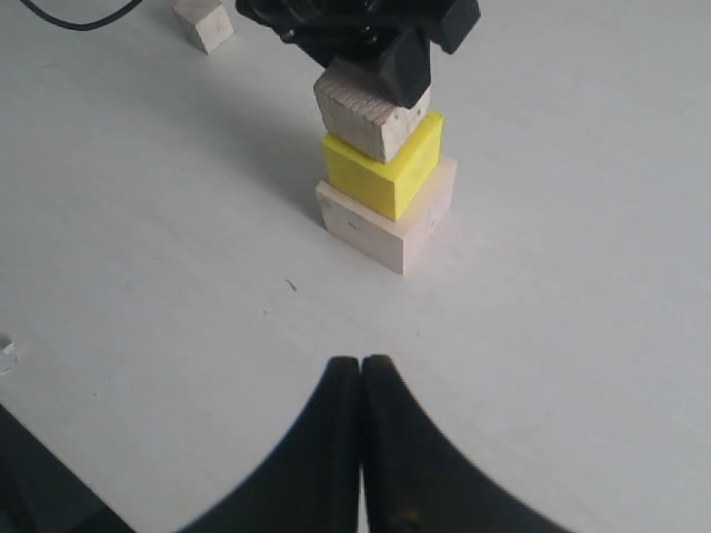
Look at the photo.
deeper object, the point at (191, 58) vs the point at (279, 380) - The point at (191, 58)
the point at (187, 350) distance from viewpoint - 46.3cm
depth reading for the point at (223, 97) - 57.0cm
